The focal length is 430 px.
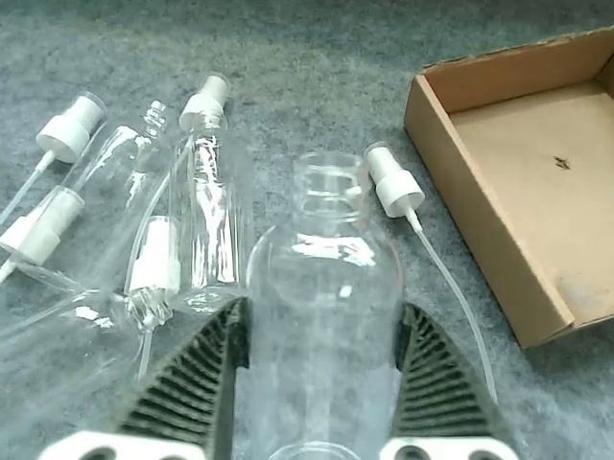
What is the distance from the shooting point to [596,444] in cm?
19.4

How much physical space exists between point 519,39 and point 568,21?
0.049 meters

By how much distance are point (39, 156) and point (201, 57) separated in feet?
0.399

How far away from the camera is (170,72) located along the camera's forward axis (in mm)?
293

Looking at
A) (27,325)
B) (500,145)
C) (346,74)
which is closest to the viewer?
(27,325)

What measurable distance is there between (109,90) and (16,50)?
0.082m

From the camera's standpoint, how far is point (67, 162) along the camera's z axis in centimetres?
25.4

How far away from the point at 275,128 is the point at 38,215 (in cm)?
13.9

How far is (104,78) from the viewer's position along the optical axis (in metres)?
0.289

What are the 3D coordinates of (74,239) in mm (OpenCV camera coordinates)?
(-132, 5, 234)

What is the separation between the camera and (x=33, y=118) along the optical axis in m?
0.271

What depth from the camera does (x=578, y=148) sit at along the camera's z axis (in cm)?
27.1

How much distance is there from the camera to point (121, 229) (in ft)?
0.782

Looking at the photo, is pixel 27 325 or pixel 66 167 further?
pixel 66 167

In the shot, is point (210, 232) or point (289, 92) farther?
point (289, 92)

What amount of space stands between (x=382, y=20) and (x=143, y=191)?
0.213 metres

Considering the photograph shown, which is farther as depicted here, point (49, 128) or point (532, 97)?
point (532, 97)

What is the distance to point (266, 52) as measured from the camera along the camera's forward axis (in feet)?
1.001

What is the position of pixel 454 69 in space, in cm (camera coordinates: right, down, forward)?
(7.8, -9.3, 24.9)

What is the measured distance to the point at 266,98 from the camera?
286 mm

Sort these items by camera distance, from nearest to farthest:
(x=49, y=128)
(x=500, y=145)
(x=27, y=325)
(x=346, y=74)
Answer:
(x=27, y=325), (x=49, y=128), (x=500, y=145), (x=346, y=74)

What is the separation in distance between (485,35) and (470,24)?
0.015 m

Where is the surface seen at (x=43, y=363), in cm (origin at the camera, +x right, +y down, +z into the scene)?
(-12.9, 6.3, 20.4)
